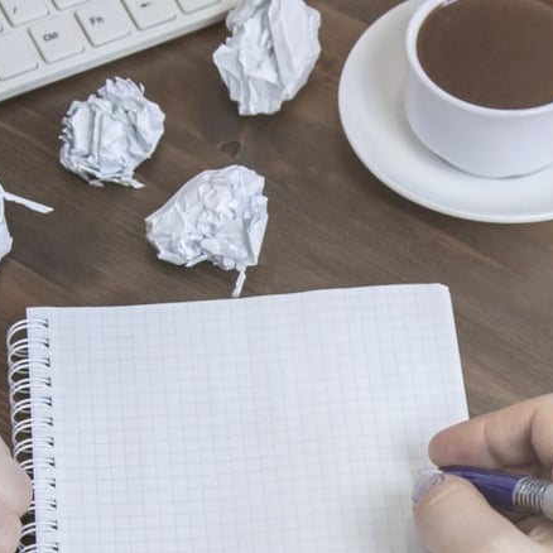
Query: I need the width of the crumpled paper ball at pixel (214,221). Report lengths in cm. Just the number.
Result: 4.7
